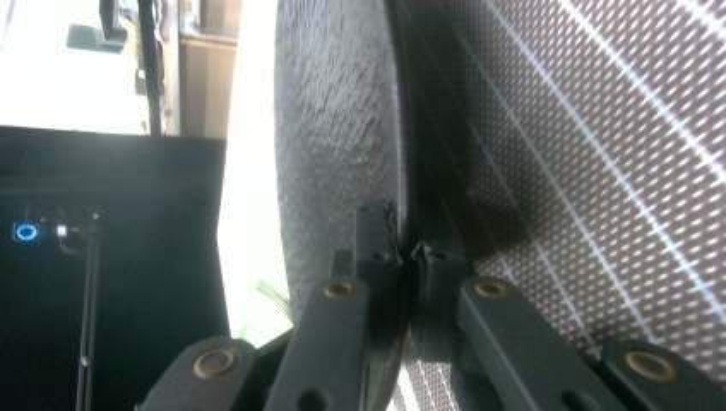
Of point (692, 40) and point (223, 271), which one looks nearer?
point (692, 40)

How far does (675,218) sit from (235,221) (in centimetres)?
56.7

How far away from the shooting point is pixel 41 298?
1.325 m

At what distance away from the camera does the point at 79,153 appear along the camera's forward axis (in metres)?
1.471

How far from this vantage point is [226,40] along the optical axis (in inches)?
64.34

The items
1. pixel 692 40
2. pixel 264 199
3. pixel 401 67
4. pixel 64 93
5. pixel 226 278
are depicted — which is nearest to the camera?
pixel 692 40

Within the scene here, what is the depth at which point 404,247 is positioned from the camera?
0.274ft

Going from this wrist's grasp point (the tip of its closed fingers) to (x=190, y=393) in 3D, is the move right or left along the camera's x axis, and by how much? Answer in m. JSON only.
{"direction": "left", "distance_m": 0.032}

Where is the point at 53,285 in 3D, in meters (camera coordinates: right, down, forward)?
(-1.131, 0.293, 1.354)

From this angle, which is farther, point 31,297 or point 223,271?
point 31,297

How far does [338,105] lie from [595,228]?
0.122 meters

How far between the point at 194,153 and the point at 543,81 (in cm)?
169.6

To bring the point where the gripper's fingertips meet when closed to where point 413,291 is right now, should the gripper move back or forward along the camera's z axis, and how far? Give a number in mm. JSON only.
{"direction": "back", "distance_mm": 30}

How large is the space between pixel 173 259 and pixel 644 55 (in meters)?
1.642

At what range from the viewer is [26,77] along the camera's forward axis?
3.499 metres

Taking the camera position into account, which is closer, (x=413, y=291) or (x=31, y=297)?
(x=413, y=291)

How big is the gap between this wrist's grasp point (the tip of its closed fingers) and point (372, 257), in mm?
35

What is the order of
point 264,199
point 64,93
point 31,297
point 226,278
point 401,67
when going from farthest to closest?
point 64,93 → point 31,297 → point 226,278 → point 264,199 → point 401,67

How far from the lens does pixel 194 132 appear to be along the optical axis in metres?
1.895

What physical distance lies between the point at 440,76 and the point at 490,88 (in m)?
0.024

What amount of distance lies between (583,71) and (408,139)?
41 millimetres

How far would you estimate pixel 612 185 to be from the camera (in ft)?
0.249

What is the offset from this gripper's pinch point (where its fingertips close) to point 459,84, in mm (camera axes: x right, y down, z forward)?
(22, -45, 6)

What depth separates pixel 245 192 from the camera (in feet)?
1.593

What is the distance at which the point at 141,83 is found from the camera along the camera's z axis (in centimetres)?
181.2

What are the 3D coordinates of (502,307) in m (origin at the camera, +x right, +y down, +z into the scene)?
(0.024, 0.017, 0.063)

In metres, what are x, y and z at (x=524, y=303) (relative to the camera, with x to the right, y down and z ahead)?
(0.028, 0.017, 0.063)
